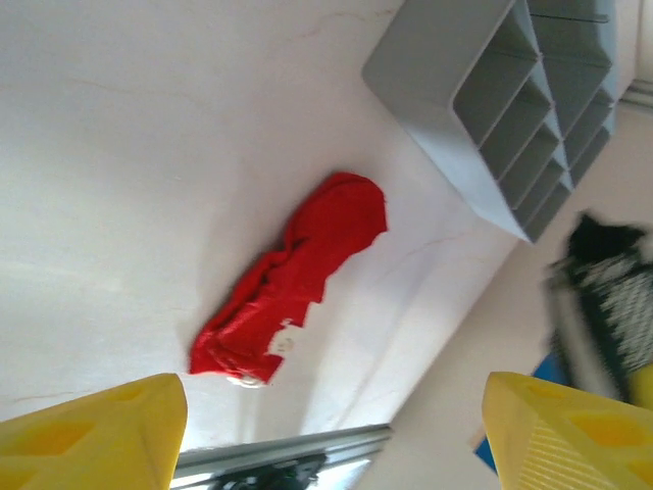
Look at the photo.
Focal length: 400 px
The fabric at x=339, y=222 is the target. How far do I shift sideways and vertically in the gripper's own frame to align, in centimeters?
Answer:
right by 1 / down by 5
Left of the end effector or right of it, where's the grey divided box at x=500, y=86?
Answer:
right
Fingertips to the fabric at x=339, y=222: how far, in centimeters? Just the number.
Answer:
23
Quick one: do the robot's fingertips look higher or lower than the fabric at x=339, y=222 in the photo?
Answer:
lower
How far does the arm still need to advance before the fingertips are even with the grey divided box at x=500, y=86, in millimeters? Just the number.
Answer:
232
